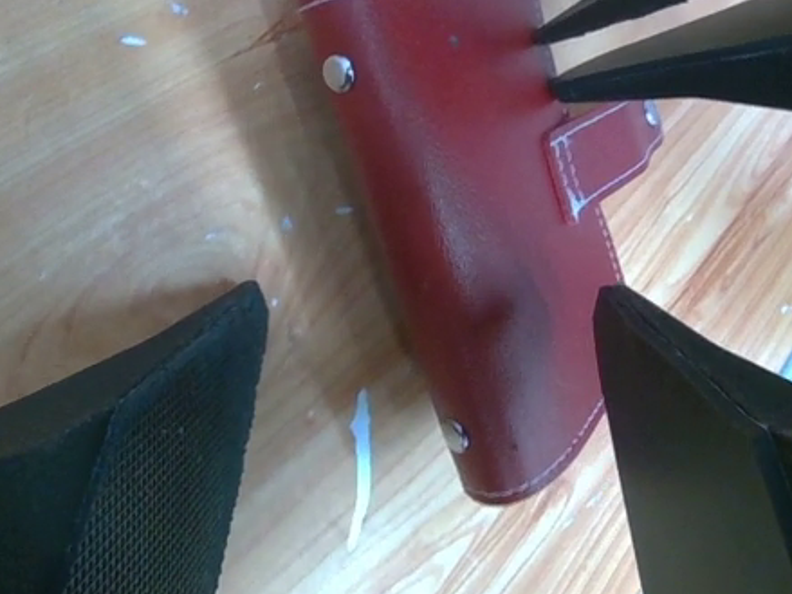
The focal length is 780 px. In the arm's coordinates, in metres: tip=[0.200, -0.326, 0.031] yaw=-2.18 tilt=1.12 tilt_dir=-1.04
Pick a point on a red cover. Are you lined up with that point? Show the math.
Red cover: pixel (491, 174)
Where the gripper would land if lowered straight down: (425, 296)
Gap right in the image ≈ 0.014 m
Gap up in the image ≈ 0.025 m
Image right, in the arm's axes = (cos(yaw), sin(yaw)) = (cos(-2.18), sin(-2.18)) = (-0.572, -0.820)
Image up, in the arm's axes = (-sin(yaw), cos(yaw)) = (0.820, -0.572)
Move = gap right · image right + gap up · image up = 0.014 · (-0.572, -0.820) + 0.025 · (0.820, -0.572) = (0.012, -0.026) m
Target = tip + move = (0.200, -0.326) + (0.012, -0.026) = (0.212, -0.352) m
Length of the move = √(0.012² + (-0.026)²) = 0.029 m
Lined up (within 0.02 m)? 0.029 ≥ 0.02, so no
